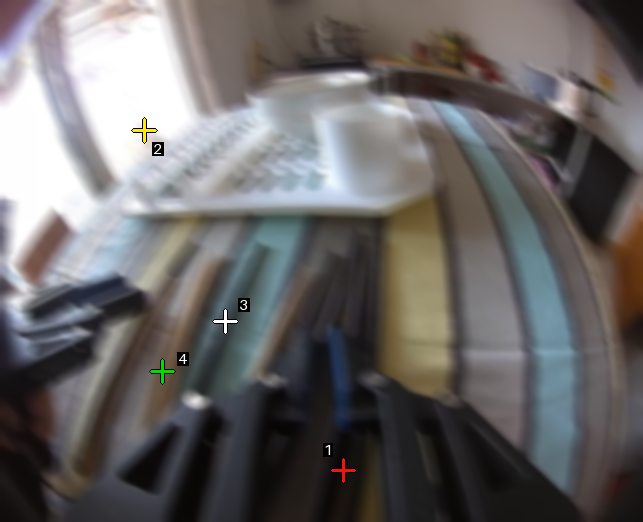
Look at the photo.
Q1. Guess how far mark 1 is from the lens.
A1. Depth: 8.6 centimeters.

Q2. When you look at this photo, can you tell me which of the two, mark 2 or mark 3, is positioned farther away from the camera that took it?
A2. The more distant is mark 2.

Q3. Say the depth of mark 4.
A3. Somewhere near 12.2 centimeters.

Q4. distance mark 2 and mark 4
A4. ~395.7 centimeters

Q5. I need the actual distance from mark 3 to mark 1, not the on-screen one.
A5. I get 10.7 centimeters.

